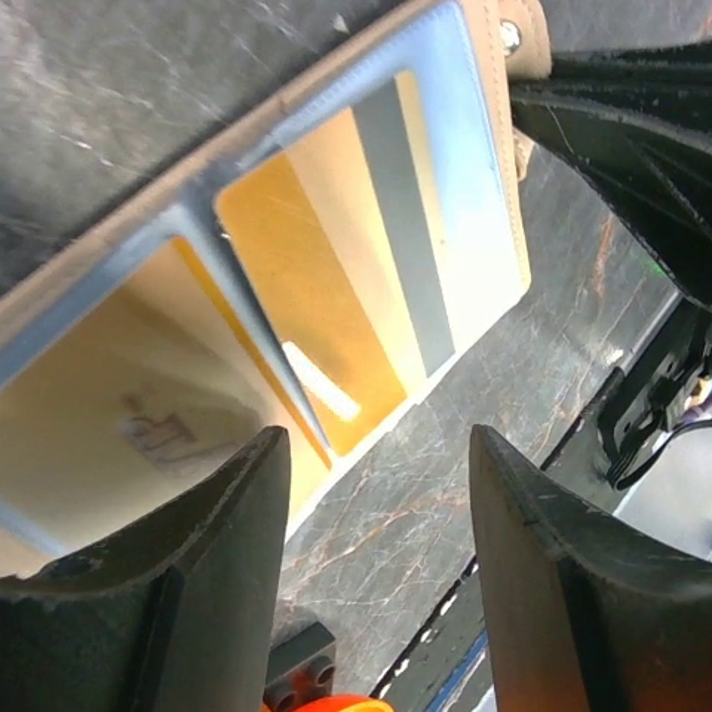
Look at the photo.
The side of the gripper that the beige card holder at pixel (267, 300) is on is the left.
